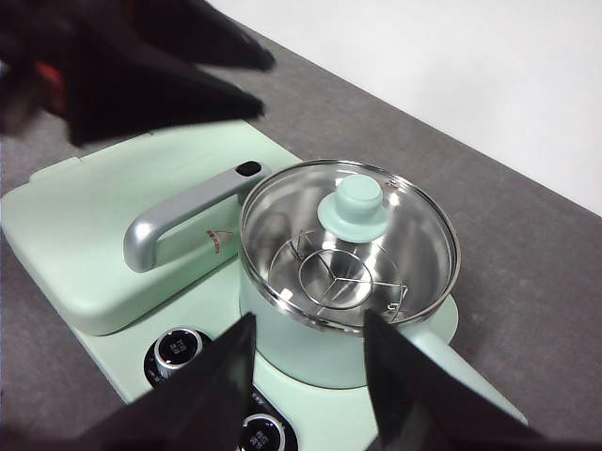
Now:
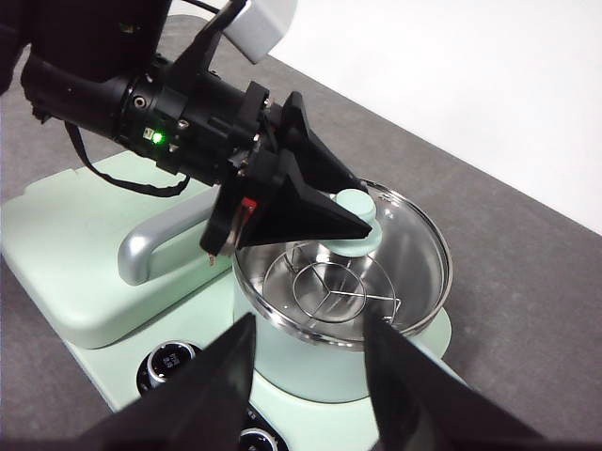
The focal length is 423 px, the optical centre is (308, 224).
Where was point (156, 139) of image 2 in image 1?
moved
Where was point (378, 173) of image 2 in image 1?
[384, 159]
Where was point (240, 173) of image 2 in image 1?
moved
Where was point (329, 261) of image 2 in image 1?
[335, 248]
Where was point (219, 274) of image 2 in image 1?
[226, 261]
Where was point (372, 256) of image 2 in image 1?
[378, 243]
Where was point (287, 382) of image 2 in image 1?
[294, 368]
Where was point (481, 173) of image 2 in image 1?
[488, 159]
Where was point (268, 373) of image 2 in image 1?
[274, 359]
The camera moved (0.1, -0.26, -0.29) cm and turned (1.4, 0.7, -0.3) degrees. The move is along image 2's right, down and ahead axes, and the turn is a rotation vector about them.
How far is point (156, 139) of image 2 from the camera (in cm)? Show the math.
In image 1: it moved, so can't triangulate
Depth ≈ 22.9 cm
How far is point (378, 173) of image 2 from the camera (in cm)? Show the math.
In image 1: (384, 159)
Lens distortion: small
With the camera's turn undone = (384, 159) rotated by (-1.4, -0.7, 0.3) degrees = (379, 170)
Parallax in y = 170 - 173 = -3 px, too small to triangulate
Depth ≈ 62.3 cm
